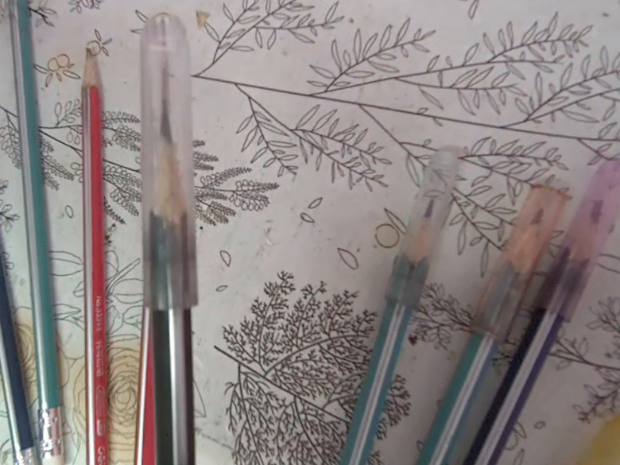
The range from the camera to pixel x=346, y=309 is 7.2 inches.
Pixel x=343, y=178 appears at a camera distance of 7.4 inches.
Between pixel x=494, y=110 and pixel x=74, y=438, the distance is 6.8 inches.
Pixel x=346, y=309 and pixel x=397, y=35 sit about 3.5 inches from each other.
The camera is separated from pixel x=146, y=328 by 6.8 inches.
